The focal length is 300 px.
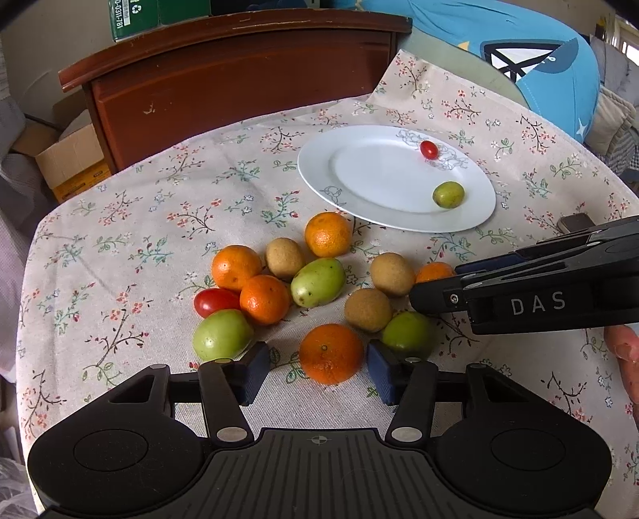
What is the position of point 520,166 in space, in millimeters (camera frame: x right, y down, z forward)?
(259, -141, 303)

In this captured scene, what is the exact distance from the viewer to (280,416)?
0.144 meters

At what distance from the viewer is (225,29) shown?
9.40 inches

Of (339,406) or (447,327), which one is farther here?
(447,327)

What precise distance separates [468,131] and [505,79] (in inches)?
4.02

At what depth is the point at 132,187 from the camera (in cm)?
28.3

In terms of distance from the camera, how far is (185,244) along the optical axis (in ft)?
0.744

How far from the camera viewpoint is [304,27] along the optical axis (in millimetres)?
280

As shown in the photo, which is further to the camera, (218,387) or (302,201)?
(302,201)

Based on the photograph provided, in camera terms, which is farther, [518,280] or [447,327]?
[447,327]

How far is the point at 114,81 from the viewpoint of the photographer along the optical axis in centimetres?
22.2

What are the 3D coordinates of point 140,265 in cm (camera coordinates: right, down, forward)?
(-14.7, -0.9, 21.3)

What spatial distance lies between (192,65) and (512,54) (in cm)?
39.3

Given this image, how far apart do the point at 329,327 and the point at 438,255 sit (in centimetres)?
11.9

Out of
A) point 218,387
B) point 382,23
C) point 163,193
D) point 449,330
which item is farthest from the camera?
point 382,23

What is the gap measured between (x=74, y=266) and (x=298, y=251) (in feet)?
0.712

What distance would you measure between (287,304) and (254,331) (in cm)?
2.7

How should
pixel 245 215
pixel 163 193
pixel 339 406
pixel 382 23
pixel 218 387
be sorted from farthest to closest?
pixel 382 23 → pixel 163 193 → pixel 245 215 → pixel 339 406 → pixel 218 387

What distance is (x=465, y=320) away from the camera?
0.180 meters

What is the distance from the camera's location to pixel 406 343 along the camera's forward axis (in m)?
0.148

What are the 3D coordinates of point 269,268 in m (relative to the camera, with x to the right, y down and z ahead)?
(-0.033, -0.005, 0.195)

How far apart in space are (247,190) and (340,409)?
0.685 feet

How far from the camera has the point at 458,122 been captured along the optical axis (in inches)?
14.12
